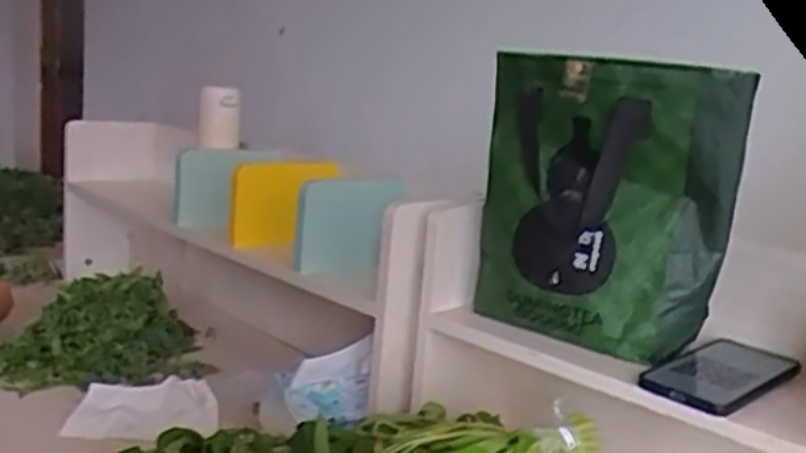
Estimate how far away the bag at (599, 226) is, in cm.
76.7
